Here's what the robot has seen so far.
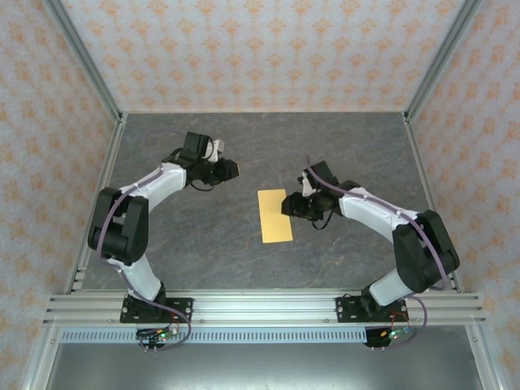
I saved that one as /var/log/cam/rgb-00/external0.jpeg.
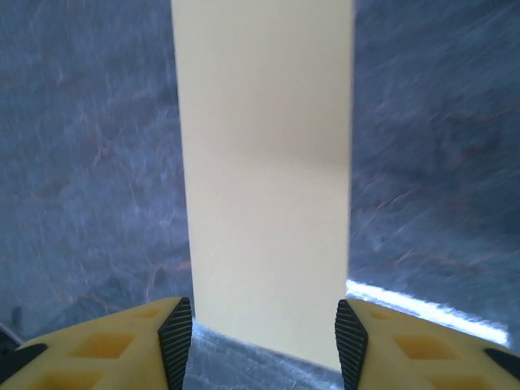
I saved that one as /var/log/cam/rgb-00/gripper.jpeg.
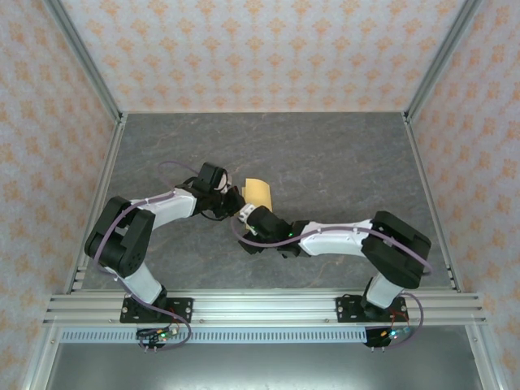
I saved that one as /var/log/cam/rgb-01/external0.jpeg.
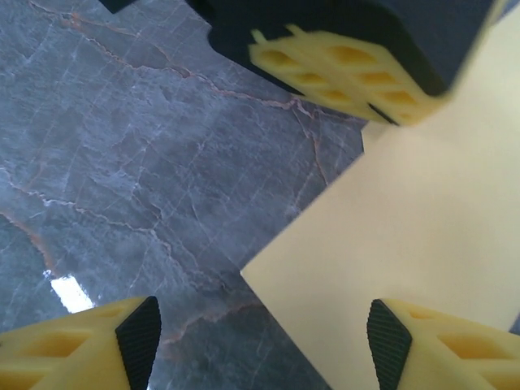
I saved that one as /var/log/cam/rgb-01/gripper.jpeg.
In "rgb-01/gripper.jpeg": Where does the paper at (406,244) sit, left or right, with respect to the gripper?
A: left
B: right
B
